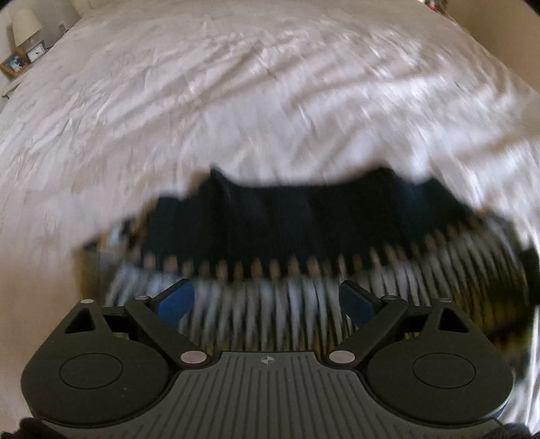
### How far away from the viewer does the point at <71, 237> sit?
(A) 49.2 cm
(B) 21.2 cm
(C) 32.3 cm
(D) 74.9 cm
(B)

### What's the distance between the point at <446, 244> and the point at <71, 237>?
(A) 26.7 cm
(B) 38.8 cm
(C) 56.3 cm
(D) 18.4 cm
(B)

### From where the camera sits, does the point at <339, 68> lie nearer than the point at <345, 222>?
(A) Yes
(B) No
(B)

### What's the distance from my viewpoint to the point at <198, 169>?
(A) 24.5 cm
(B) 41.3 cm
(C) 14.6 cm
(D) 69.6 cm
(A)

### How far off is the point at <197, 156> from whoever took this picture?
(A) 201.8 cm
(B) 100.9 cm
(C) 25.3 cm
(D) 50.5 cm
(C)

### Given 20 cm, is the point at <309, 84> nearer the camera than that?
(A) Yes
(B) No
(B)

